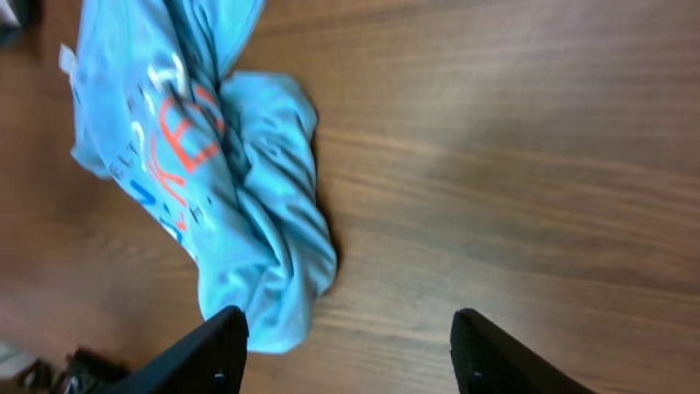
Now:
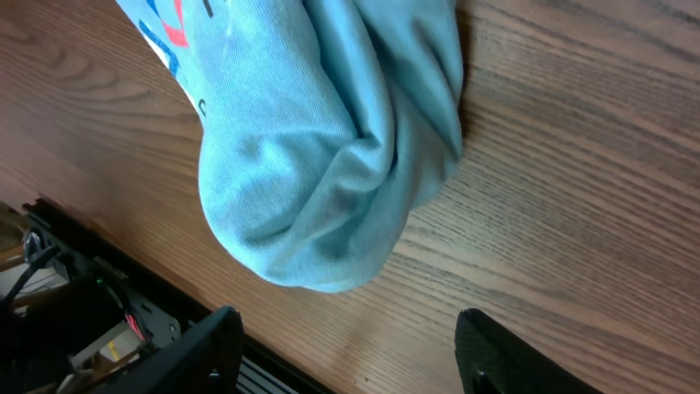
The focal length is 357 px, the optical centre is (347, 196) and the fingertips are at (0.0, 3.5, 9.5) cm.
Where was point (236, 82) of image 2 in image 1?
[209, 247]
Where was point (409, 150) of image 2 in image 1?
[298, 263]
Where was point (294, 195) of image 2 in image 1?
[246, 296]
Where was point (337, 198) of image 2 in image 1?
[266, 293]
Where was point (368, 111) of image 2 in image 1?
[274, 249]
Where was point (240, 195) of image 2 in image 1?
[220, 302]
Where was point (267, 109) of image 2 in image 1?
[227, 258]
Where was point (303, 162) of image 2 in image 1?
[249, 279]
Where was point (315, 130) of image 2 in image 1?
[253, 262]
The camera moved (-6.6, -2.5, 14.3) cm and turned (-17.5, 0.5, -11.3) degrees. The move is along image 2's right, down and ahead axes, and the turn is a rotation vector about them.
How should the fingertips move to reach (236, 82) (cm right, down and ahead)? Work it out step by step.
Match in image 1: (209, 247)
Lens distortion: small
Without the rotation = (209, 247) rotated by (17.5, -0.5, 11.3) degrees = (207, 109)
Shift in x = 207 - 236 = -29 px
Pixels from centre = 207 - 347 = -140 px
Depth = (focal length · move right - pixels from centre · move ahead) / shift = (357 · (-6.6) - (-140) · 14.3) / (-29) = (-2356.2 - (-2002)) / (-29) = -354.2 / (-29) = 12.2 cm
Right of the camera = (x - centre x) · depth / focal length = (236 - 347) · 12.2 / 357 = -3.8 cm
Down from the camera = (y - centre y) · depth / focal length = (82 - 196) · 12.2 / 357 = -3.9 cm
Offset = (right, down, depth) - fingertips = (-3.8, -3.9, 12.2) - (0.0, 3.5, 9.5) = (-3.8, -7.4, 2.7) cm
Between the fingers? no
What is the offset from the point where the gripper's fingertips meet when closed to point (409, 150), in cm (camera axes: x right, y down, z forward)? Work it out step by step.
Match in image 1: (298, 263)
Lens distortion: small
Without the rotation = (298, 263) rotated by (17.5, -0.5, 11.3) degrees = (294, 143)
Shift in x = 294 - 409 = -115 px
Pixels from centre = 294 - 347 = -53 px
Depth = (focal length · move right - pixels from centre · move ahead) / shift = (357 · (-6.6) - (-53) · 14.3) / (-115) = (-2356.2 - (-757.9)) / (-115) = -1598.3 / (-115) = 13.9 cm
Right of the camera = (x - centre x) · depth / focal length = (409 - 347) · 13.9 / 357 = 2.4 cm
Down from the camera = (y - centre y) · depth / focal length = (150 - 196) · 13.9 / 357 = -1.8 cm
Offset = (right, down, depth) - fingertips = (2.4, -1.8, 13.9) - (0.0, 3.5, 9.5) = (2.4, -5.3, 4.4) cm
Between the fingers? no
